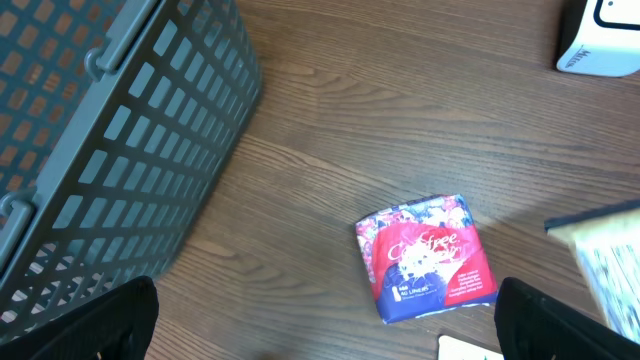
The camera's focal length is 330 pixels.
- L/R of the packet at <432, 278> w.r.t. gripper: right
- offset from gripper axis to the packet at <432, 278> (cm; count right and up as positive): 12, -18
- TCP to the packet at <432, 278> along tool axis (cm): 20
